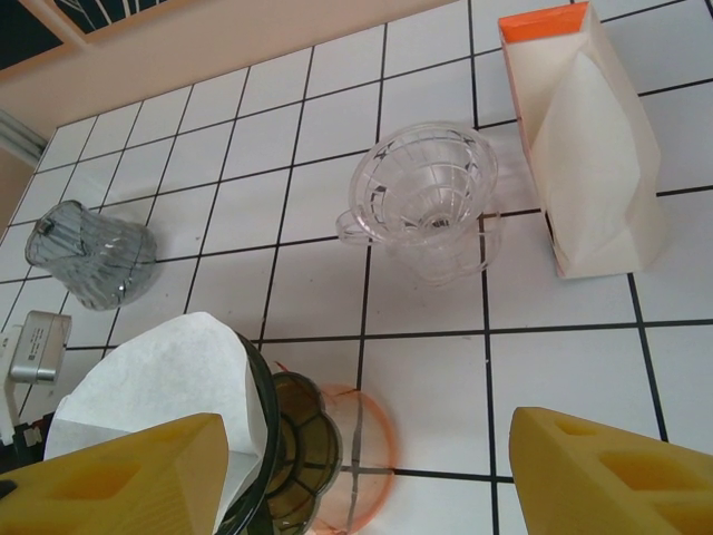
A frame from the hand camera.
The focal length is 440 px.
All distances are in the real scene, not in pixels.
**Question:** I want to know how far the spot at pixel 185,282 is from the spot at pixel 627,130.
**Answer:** 0.415 meters

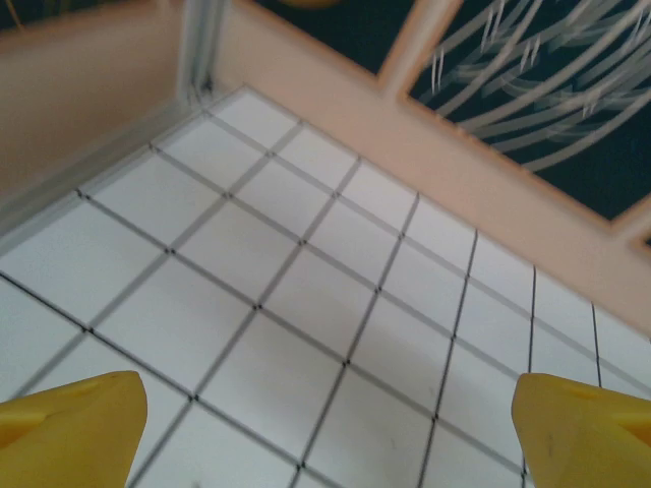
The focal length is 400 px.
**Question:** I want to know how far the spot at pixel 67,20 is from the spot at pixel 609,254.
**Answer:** 0.672 meters

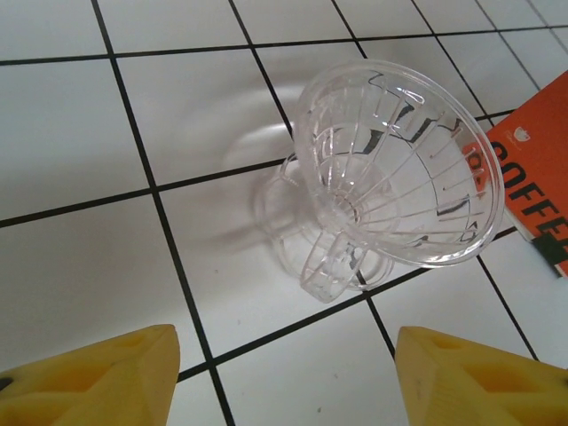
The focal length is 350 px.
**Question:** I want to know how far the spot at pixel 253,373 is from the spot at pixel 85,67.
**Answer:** 0.208 meters

